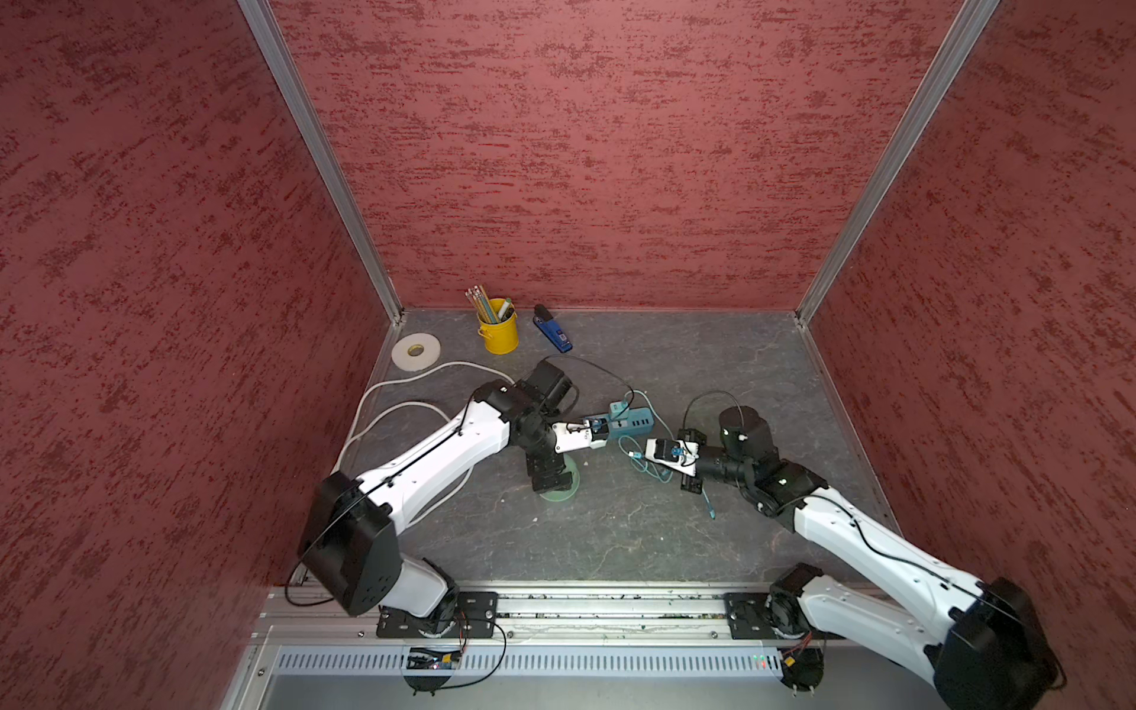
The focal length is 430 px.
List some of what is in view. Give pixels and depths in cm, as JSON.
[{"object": "yellow pencil cup", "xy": [500, 336], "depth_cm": 107.7}, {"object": "white power strip cable", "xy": [352, 441], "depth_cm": 99.5}, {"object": "blue black stapler", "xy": [542, 318], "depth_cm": 117.6}, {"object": "white tape roll", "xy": [412, 351], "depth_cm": 113.1}, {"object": "aluminium base rail", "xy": [512, 648], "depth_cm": 72.8}, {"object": "colored pencils bundle", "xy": [476, 294], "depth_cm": 102.3}]
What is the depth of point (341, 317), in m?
1.01
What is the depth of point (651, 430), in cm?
98.4
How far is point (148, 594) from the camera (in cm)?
55.9
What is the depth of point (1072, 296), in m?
0.59
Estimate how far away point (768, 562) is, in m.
0.82
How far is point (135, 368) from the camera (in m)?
0.54
